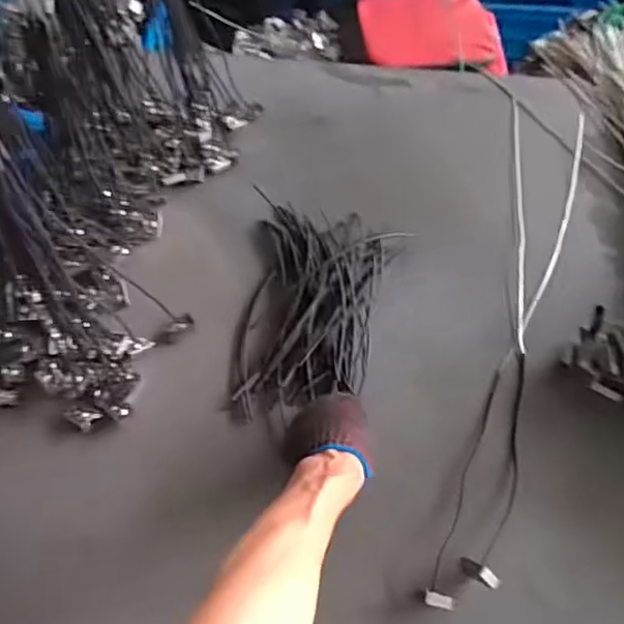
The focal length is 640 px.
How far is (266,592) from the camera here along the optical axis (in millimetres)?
429

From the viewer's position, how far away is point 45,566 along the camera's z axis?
26.08 inches

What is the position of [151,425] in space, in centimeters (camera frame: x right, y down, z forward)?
(-18.6, 13.3, 73.0)

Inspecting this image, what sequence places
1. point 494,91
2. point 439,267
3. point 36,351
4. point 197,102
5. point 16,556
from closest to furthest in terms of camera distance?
point 16,556 < point 36,351 < point 439,267 < point 197,102 < point 494,91

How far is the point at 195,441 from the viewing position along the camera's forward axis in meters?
0.734

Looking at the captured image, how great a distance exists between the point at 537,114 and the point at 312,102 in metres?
0.398

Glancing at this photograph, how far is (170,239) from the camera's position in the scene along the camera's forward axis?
903 mm

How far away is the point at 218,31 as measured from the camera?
64.76 inches

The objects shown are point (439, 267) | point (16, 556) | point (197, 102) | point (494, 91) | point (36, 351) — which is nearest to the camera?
point (16, 556)

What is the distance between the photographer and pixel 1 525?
0.676 m

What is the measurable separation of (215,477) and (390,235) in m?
0.420

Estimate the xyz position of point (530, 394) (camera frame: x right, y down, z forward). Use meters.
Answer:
(0.264, 0.101, 0.775)

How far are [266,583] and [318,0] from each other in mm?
2550

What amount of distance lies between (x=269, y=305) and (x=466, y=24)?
37.70 inches

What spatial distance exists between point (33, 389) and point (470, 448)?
0.517 metres

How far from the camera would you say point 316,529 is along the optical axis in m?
0.498

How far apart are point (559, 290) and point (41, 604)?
2.410 feet

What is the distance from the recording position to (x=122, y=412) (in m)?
0.724

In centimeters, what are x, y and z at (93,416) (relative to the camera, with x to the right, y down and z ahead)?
(-25.4, 12.2, 73.0)

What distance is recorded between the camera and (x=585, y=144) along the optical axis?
1084 mm

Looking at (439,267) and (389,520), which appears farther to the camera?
(439,267)

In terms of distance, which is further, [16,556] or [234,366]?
[234,366]

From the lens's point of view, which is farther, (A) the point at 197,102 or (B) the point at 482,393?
(A) the point at 197,102
